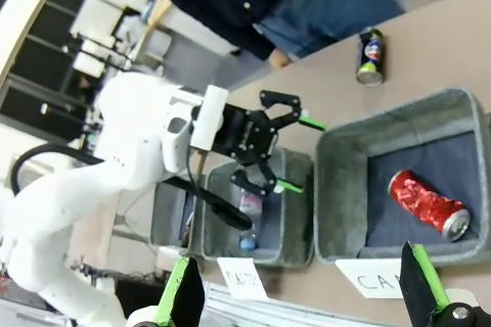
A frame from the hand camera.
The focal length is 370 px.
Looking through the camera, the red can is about 20in away.
